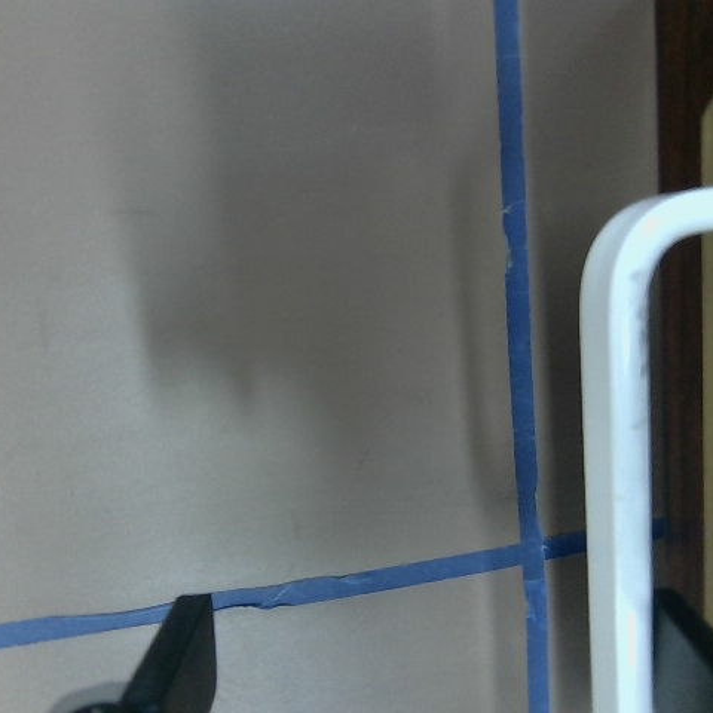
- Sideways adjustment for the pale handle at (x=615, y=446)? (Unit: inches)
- 1.7 inches right
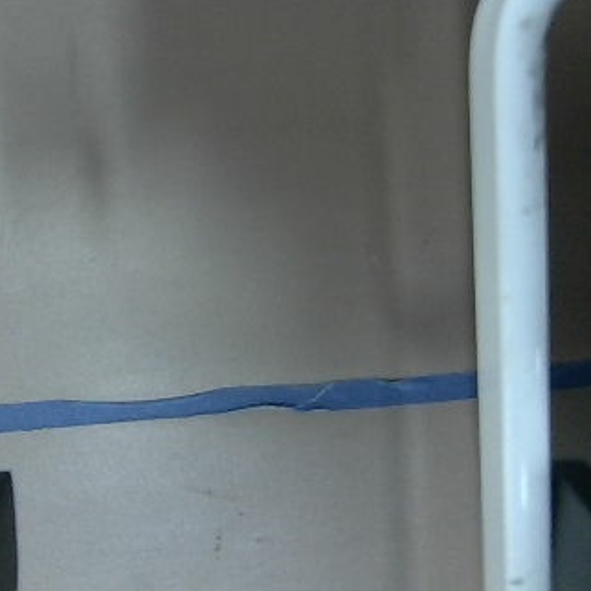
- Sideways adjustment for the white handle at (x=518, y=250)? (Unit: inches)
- 1.6 inches right
